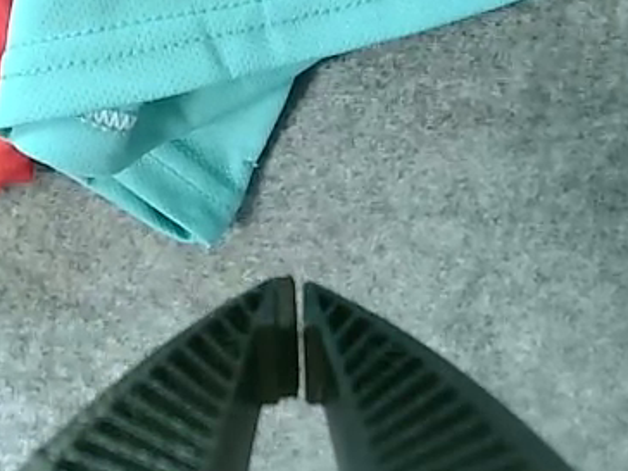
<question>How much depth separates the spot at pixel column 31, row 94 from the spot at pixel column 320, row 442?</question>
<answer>~6.5 centimetres</answer>
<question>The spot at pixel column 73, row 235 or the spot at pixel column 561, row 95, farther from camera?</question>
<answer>The spot at pixel column 73, row 235</answer>
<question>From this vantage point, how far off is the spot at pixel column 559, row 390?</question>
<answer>~20.8 centimetres</answer>
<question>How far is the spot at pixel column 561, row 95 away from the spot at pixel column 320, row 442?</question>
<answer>~11.8 centimetres</answer>
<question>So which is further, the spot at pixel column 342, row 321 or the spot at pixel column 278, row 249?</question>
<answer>The spot at pixel column 278, row 249</answer>
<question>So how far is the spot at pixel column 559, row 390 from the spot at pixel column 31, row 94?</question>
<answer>~15.0 centimetres</answer>
